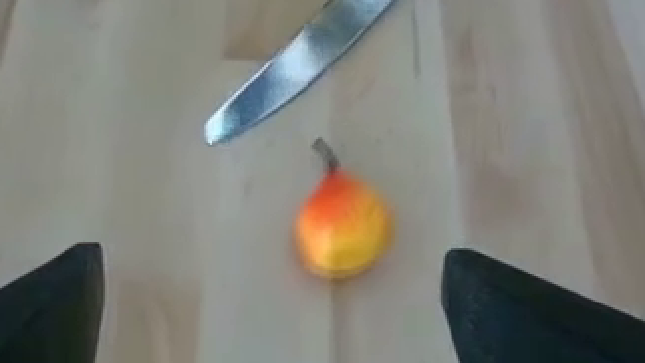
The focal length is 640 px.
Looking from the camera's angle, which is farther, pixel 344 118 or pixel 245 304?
pixel 344 118

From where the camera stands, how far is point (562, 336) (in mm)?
82

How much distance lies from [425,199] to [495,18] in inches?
3.60

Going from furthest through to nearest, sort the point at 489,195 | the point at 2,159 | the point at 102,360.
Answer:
the point at 489,195
the point at 2,159
the point at 102,360

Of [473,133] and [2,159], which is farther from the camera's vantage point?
[473,133]

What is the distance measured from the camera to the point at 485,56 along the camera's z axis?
270 millimetres

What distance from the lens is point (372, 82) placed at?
25.6 cm

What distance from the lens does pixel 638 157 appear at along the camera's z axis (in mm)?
260

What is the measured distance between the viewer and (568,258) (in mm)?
237

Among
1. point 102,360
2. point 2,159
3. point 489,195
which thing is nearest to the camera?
point 102,360

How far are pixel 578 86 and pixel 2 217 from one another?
224 mm

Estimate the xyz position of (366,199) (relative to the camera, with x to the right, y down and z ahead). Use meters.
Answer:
(0.013, 0.005, 0.206)

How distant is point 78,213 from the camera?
0.215m

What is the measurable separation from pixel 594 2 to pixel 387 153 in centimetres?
12.1

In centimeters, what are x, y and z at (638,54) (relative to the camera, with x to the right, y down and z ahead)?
(12.6, -5.2, 28.2)

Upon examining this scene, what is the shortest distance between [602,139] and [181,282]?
0.166 meters

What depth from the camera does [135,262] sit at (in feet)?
0.691

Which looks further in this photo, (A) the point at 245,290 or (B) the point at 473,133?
(B) the point at 473,133

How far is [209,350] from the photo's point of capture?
0.203m

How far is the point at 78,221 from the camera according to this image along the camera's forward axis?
213 mm

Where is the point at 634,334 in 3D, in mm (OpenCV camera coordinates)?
(35, 17, 81)

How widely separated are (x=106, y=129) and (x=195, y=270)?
6.4cm
